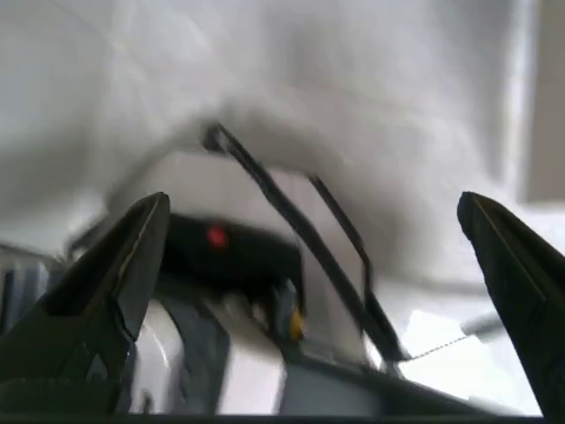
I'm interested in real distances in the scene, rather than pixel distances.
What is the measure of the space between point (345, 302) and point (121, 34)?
0.79m

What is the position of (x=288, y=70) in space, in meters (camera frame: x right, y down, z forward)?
(0.014, -0.297, 0.804)

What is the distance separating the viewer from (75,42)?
2.592ft

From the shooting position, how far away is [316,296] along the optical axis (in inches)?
22.07

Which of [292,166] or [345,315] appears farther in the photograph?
[292,166]

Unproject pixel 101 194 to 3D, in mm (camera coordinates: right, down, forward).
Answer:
(-429, -41, 918)

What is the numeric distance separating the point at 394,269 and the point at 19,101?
779 millimetres

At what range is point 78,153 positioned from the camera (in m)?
0.88

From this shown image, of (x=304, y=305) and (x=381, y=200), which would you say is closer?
(x=304, y=305)

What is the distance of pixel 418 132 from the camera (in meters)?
0.74

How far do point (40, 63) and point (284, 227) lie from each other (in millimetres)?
583

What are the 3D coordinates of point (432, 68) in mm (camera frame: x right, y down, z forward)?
(290, -277, 737)

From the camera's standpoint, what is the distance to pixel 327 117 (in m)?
0.79

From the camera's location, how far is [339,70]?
78.0 centimetres

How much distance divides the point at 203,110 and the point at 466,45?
0.55 meters

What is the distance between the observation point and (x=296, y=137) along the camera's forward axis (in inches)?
31.51

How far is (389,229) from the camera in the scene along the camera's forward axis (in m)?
0.75

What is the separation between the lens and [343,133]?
30.55 inches

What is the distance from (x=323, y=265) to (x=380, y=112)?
369mm

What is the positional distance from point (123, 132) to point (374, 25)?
1.981ft

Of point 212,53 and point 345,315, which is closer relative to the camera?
point 345,315
